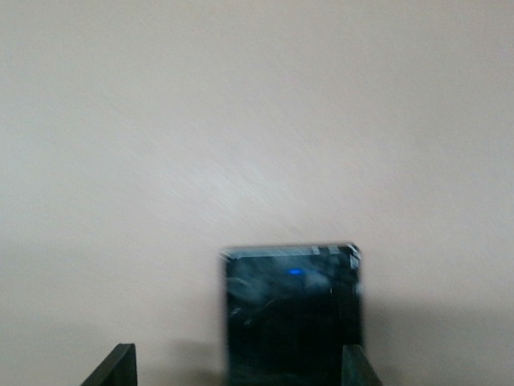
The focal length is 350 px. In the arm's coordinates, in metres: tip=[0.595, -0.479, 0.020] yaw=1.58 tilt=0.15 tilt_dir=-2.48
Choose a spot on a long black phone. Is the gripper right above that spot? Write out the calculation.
Long black phone: at (290, 335)
Where the gripper would land: (246, 337)
Gap right in the image ≈ 0.024 m
Gap up in the image ≈ 0.001 m
Image right, in the arm's axes = (cos(yaw), sin(yaw)) = (cos(1.58), sin(1.58)) = (-0.009, 1.000)
Image up, in the arm's axes = (-sin(yaw), cos(yaw)) = (-1.000, -0.009)
Move = gap right · image right + gap up · image up = 0.024 · (-0.009, 1.000) + 0.001 · (-1.000, -0.009) = (-0.001, 0.024) m
Goal = tip + move = (0.595, -0.479) + (-0.001, 0.024) = (0.594, -0.455) m
Distance to move = √((-0.001)² + 0.024²) = 0.024 m
Lined up (within 0.02 m)? 0.024 ≥ 0.02, so no
